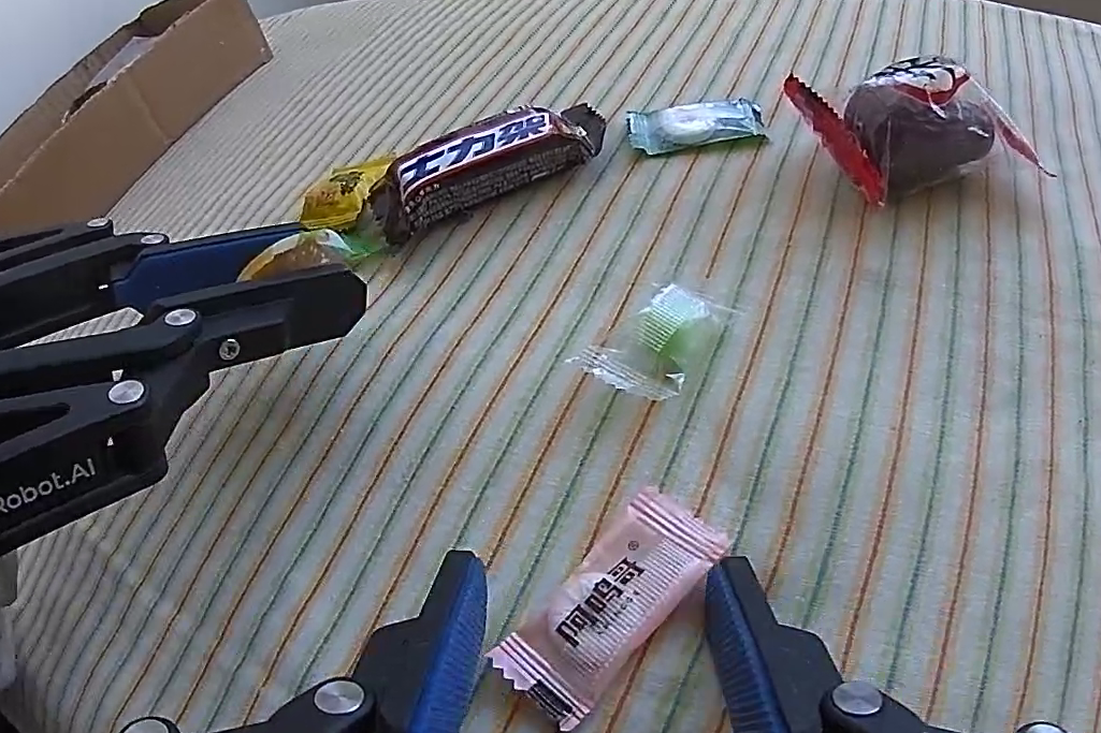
Cropping away the half of the image with the part of the cardboard box near (x=121, y=107), which half would be kept, left or right?
right
Is the cardboard box near (x=121, y=107) neither right of the centre nor in the exact middle of the photo?
yes
